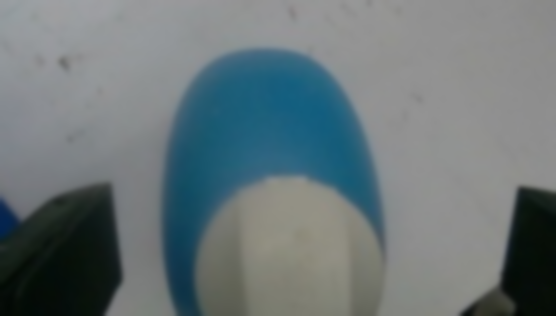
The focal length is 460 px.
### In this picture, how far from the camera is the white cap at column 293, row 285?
6.9 cm

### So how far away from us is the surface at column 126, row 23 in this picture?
25.7 cm

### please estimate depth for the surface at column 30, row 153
25.1 cm

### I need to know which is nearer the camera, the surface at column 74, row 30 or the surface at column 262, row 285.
the surface at column 262, row 285

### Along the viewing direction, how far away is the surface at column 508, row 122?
27.9 cm

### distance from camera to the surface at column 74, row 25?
25.4 cm

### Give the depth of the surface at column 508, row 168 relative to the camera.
27.9 cm

